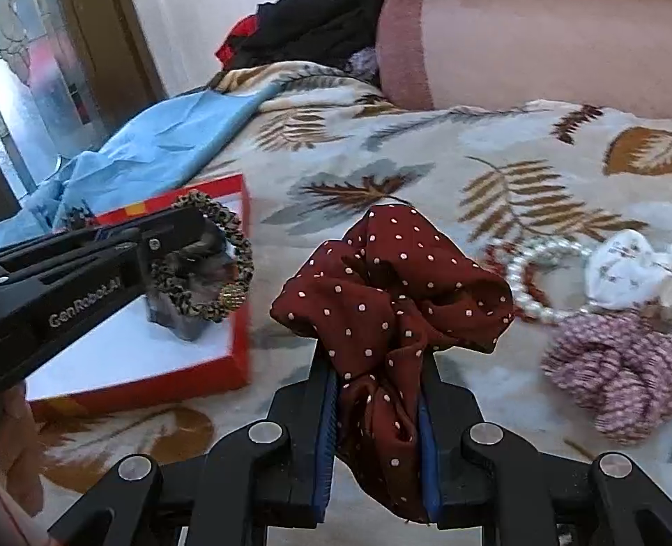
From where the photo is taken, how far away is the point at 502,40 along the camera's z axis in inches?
19.40

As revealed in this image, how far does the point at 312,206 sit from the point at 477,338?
0.320 metres

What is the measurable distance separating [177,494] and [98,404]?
0.237 metres

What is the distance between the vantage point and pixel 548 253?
0.887ft

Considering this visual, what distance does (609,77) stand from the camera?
435mm

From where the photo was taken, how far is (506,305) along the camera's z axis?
12.0 centimetres

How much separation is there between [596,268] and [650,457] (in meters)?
0.118

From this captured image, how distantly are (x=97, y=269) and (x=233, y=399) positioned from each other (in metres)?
0.155

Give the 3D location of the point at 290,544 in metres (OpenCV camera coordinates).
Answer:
(-0.024, 0.131, 0.176)

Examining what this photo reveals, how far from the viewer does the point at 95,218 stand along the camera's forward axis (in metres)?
0.413

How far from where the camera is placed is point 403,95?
0.625m

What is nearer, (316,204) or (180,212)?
(180,212)

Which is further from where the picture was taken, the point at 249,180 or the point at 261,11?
the point at 261,11

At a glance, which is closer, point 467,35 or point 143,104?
point 467,35

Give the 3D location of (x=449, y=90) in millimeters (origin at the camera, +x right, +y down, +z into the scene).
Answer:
(164, -267, 572)

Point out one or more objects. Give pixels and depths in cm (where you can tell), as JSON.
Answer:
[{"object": "white scrunchie", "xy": [654, 270], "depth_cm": 17.4}, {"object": "pearl bracelet", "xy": [543, 278]}, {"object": "pink patterned scrunchie", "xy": [627, 365], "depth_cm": 17.5}, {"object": "dark red polka-dot scrunchie", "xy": [396, 287]}]

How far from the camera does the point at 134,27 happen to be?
1.063m

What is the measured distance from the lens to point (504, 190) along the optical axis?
0.357 metres
